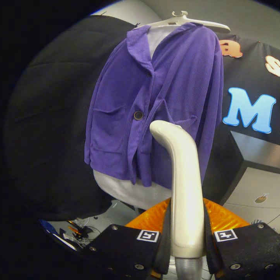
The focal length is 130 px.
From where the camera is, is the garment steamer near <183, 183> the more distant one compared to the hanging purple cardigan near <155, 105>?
nope
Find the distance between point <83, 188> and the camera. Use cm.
It's about 92.1 centimetres away.
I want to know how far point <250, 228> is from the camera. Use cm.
The camera is 3.9 centimetres from point <250, 228>.
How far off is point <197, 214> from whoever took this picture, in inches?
3.2 inches or so.
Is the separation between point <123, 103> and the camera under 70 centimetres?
yep
